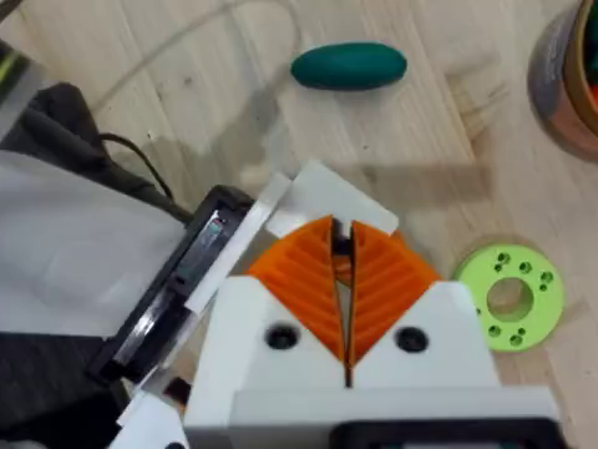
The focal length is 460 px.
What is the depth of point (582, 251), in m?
0.381
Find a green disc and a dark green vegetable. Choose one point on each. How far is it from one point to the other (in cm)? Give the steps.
Green disc: pixel (516, 328), depth ~ 36.8 cm
Dark green vegetable: pixel (355, 66), depth ~ 34.6 cm
Difference across the image ~ 24.3 cm
Depth difference = 36.8 - 34.6 = 2.2 cm
Straight-line distance = sqrt(difference across the image**2 + depth difference**2) = sqrt(24.3**2 + 2.2**2) = 24.4 cm
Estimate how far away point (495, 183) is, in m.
0.378
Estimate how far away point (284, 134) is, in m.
0.380
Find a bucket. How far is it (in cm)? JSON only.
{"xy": [591, 137], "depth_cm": 31.0}
